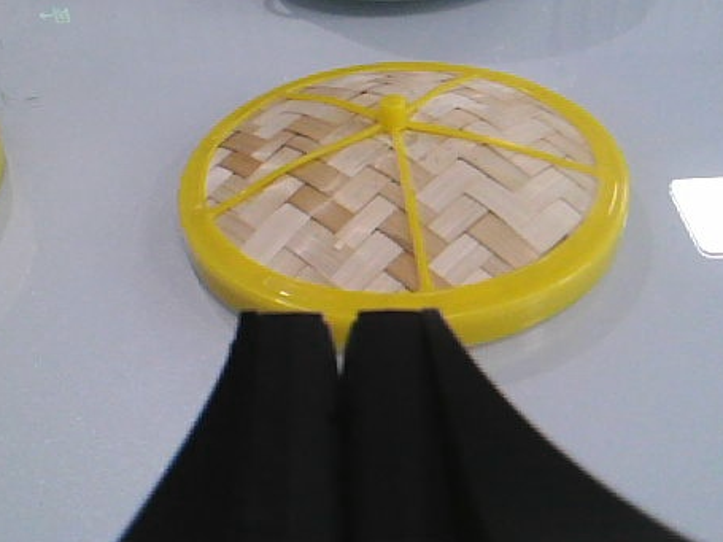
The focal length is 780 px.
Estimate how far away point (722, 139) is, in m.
0.423
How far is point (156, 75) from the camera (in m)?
0.542
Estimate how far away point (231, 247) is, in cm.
34.5
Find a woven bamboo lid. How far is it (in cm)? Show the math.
Location: (458, 191)
Endpoints: (180, 203), (626, 203)
Apparent size = 626 - 180 = 446 px
Real size ≈ 20.7 cm
Depth = focal length * real size / apparent size = 780 * 20.7 / 446 = 36.2 cm
